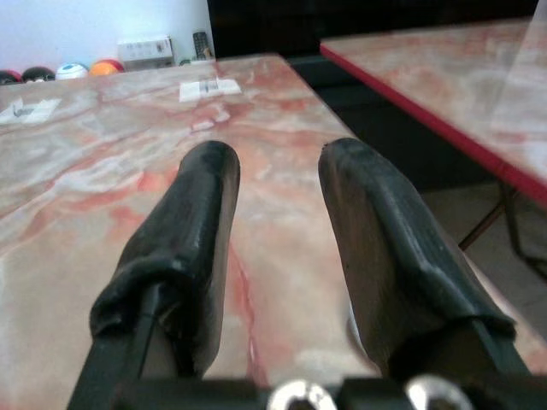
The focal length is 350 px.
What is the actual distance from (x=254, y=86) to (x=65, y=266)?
17.25 inches

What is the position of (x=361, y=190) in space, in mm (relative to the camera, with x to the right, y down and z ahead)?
(18, -2, 72)

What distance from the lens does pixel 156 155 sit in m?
0.38

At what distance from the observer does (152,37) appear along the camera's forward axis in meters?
0.98

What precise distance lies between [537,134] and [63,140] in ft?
1.81

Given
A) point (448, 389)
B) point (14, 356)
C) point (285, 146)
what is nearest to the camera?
point (448, 389)

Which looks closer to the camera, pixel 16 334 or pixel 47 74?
pixel 16 334

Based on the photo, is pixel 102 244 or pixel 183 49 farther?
pixel 183 49

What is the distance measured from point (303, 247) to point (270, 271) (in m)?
0.03

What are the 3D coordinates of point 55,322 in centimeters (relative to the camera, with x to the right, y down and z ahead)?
(-12.3, 6.9, 19.5)

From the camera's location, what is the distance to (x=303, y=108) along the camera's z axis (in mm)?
486

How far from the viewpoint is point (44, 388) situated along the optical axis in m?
0.17

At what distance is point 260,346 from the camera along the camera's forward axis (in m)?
0.18

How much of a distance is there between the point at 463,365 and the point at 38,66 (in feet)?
4.07

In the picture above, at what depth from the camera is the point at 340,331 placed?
7.28 inches

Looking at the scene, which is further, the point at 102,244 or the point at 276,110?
the point at 276,110

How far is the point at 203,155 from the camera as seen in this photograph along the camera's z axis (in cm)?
8.3

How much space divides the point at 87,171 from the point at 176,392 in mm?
362

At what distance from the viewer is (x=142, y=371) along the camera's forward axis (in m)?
0.06

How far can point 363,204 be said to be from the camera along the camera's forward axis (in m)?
0.07

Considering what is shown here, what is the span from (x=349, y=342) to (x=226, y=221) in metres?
0.14

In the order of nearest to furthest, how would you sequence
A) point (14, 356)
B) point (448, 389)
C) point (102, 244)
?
point (448, 389) → point (14, 356) → point (102, 244)

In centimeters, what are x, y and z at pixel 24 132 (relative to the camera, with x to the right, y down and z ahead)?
(-34.1, -9.3, 47.2)
